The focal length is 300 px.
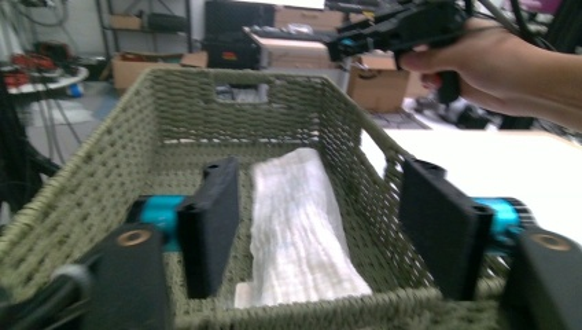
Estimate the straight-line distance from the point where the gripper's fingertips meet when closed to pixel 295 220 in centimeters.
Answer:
17.4

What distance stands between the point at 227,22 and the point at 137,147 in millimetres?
2764

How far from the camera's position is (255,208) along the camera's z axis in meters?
0.330

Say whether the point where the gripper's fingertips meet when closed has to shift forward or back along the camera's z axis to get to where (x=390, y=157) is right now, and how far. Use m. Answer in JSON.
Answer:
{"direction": "forward", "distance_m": 0.156}

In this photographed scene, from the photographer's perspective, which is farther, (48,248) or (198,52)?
(198,52)

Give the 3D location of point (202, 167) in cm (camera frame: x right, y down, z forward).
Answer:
(-12.1, 0.4, 41.1)

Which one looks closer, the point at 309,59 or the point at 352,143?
the point at 352,143

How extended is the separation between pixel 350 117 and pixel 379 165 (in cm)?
15.2

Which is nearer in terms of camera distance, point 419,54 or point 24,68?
point 419,54

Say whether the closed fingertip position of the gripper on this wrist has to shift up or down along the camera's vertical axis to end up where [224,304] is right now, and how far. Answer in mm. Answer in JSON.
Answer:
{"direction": "down", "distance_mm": 110}

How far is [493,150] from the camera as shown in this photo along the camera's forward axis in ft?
1.909

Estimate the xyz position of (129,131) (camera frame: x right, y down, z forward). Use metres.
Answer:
(-0.168, -0.034, 0.310)

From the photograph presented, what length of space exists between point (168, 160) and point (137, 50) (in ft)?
9.870

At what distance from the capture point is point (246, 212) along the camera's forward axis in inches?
13.52

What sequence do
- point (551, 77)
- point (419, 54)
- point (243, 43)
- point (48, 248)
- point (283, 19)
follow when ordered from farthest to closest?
point (243, 43)
point (283, 19)
point (419, 54)
point (551, 77)
point (48, 248)

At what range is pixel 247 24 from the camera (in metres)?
2.685

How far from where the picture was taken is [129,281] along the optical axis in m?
0.052

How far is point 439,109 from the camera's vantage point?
257.2cm

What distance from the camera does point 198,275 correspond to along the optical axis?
0.074 metres

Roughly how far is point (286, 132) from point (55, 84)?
248.4cm

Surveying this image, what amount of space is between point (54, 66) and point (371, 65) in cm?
245.8

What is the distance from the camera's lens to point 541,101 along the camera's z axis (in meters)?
0.254

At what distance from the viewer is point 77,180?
0.206 metres

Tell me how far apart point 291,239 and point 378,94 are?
8.186 ft

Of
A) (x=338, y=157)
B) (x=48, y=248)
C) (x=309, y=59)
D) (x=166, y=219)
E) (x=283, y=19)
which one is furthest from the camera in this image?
(x=309, y=59)

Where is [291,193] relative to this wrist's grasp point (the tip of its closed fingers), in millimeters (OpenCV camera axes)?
(-9, 25, 210)

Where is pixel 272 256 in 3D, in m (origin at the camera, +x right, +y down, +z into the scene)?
(-0.015, 0.078, 0.251)
